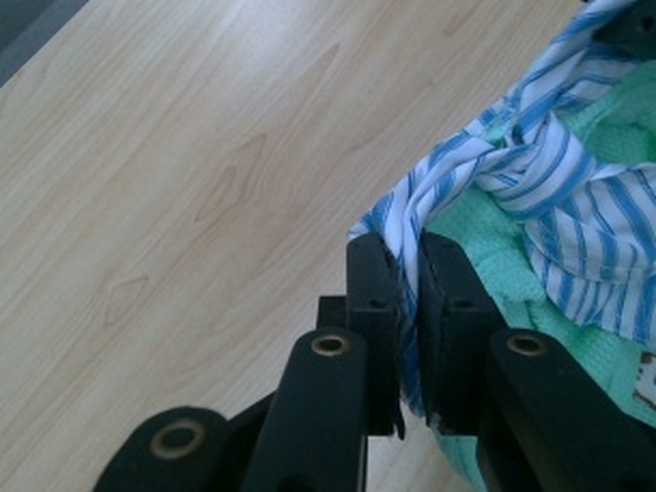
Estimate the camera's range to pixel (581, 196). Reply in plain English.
10.1 cm or so.

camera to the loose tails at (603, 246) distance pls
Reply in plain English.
About 10.5 cm.

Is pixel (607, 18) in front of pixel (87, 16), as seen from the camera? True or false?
True.

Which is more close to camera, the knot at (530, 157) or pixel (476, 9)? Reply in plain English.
I'd say the knot at (530, 157).

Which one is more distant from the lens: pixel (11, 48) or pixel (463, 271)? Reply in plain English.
That's pixel (11, 48).

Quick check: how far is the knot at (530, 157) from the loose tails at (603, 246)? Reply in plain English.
About 3.1 cm.

